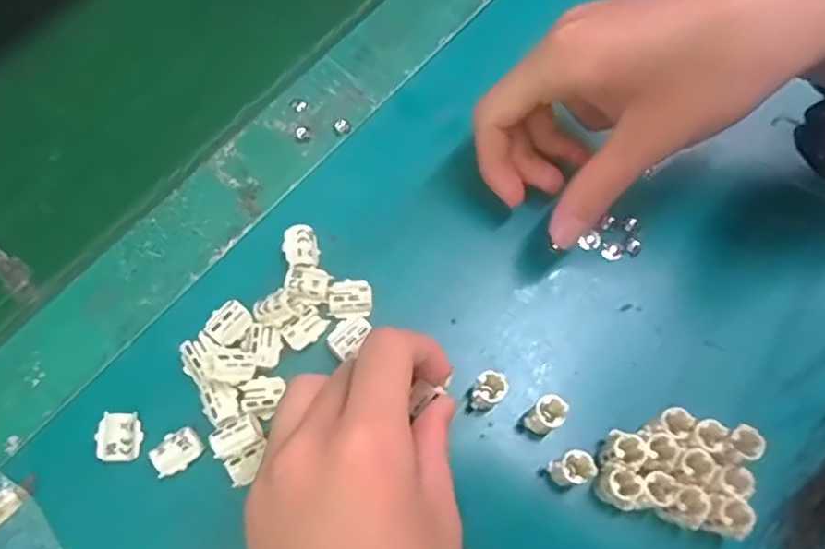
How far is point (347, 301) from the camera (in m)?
0.31
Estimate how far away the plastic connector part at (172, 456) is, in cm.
29.1
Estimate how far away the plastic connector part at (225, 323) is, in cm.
31.0
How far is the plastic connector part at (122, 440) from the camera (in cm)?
29.1
